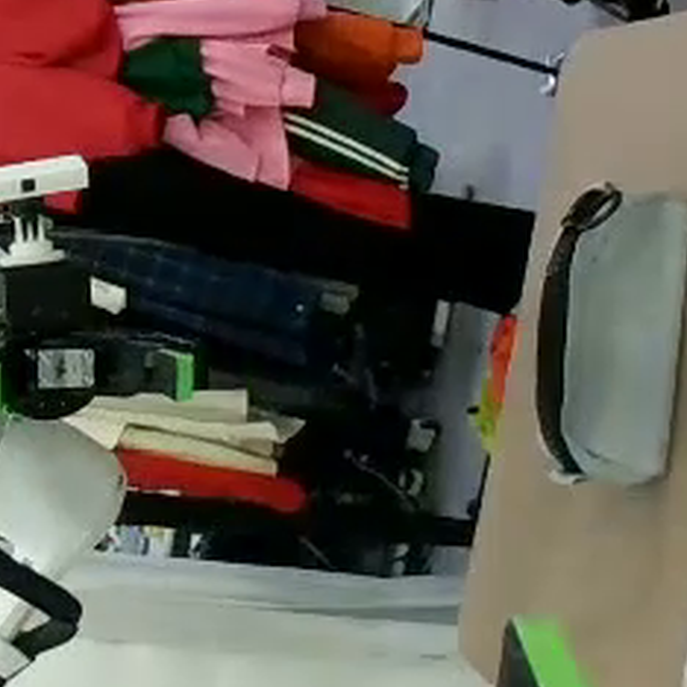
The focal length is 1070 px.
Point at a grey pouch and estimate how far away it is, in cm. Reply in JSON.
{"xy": [615, 289], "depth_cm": 74.0}
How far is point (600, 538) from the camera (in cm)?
79.2
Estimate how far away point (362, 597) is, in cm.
235.4
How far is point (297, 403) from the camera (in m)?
2.018
